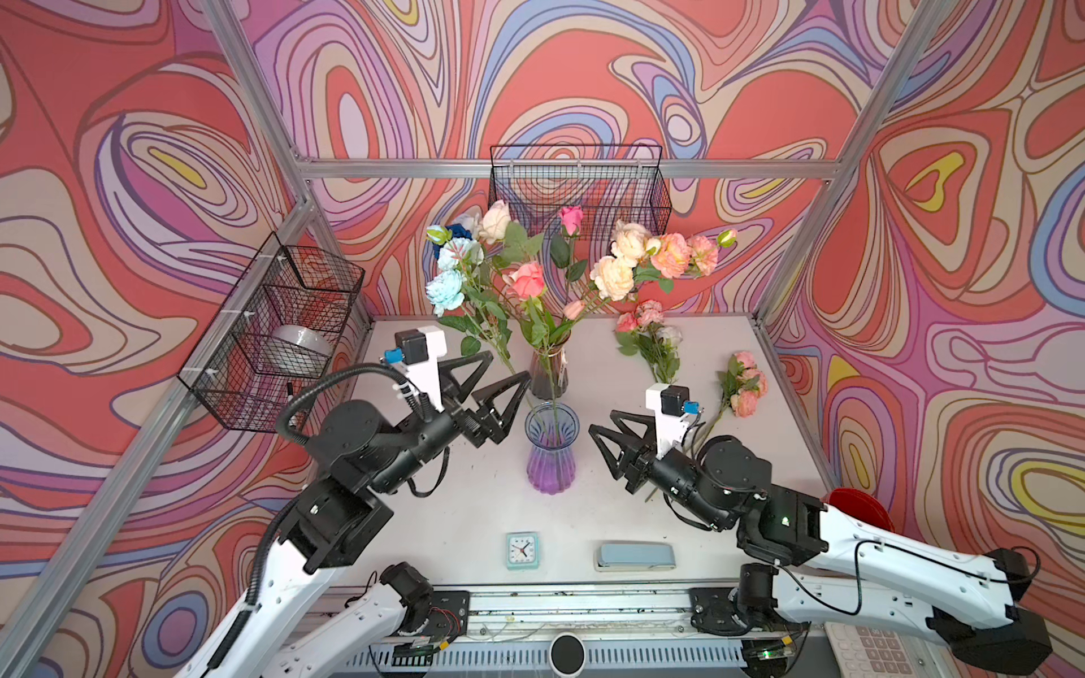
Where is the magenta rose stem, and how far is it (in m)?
(572, 217), 0.784 m
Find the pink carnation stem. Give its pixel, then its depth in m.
(675, 255), 0.706 m
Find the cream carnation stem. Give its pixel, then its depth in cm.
(612, 275), 71.6 cm
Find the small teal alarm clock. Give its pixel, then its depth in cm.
(522, 547), 80.1 cm
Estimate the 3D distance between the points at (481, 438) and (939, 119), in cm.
93.9
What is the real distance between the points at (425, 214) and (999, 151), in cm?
106.2
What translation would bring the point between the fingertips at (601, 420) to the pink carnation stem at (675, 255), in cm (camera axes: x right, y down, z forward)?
13.8, -26.6, 9.2
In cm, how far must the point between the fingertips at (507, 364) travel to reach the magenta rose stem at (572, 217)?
38.6
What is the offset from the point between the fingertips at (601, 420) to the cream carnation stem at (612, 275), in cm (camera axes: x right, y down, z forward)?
3.2, -23.5, 10.2
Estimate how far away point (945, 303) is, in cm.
70.0
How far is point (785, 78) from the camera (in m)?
0.821
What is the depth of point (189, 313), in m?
0.652
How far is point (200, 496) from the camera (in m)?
0.667
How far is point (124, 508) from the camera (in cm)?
51.5
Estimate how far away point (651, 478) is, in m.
0.547
